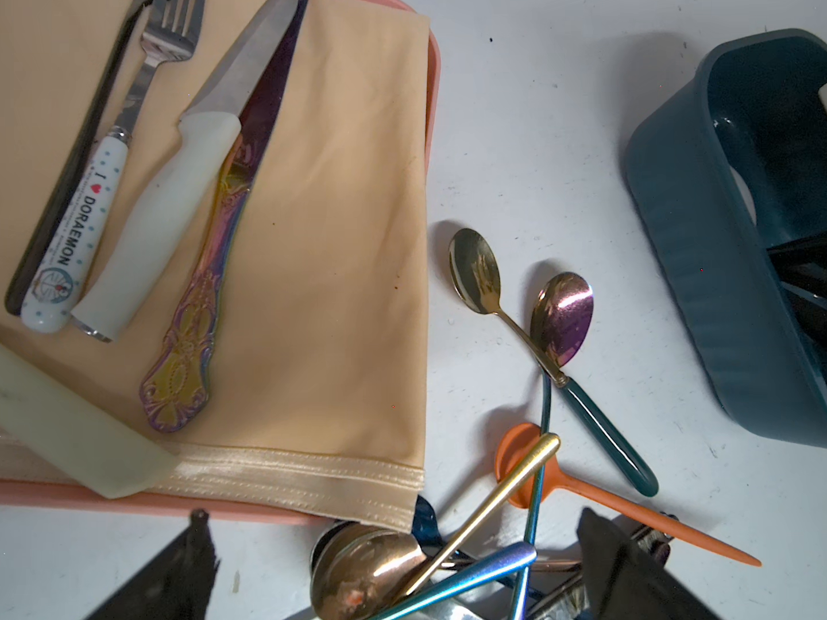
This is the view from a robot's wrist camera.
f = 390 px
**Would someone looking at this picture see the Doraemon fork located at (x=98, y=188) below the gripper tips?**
no

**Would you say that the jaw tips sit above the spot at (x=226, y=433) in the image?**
no

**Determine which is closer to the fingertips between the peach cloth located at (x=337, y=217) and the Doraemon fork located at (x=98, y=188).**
peach cloth

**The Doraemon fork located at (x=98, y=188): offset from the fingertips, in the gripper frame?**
127 mm left, then 59 mm up, then 108 mm forward

